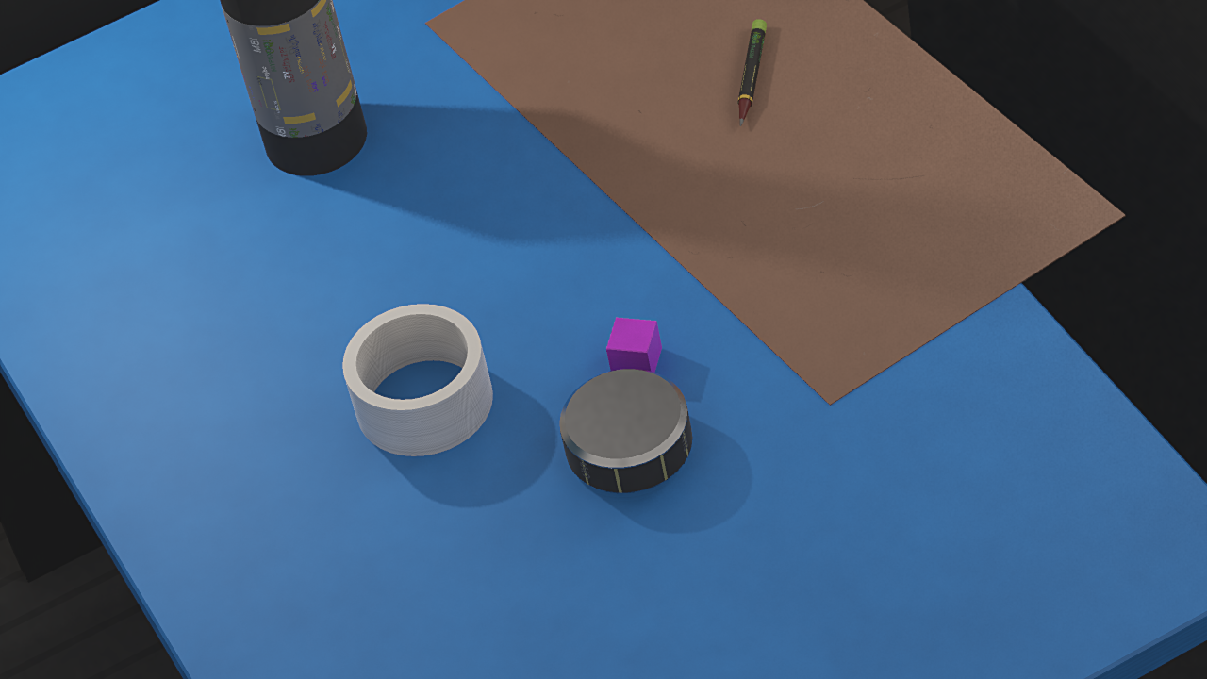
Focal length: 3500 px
What's the camera's distance to the spot at 721,102?
A. 83 feet B. 18 feet C. 38 feet D. 8 feet
D.
Which object, the spot at 55,655 or the pen @ 752,68, has more distance to the camera?
A. the spot at 55,655 B. the pen @ 752,68
A.
Tell me the distance from the camera to the can @ 626,430.
A. 2 feet B. 8 feet C. 4 feet
B.
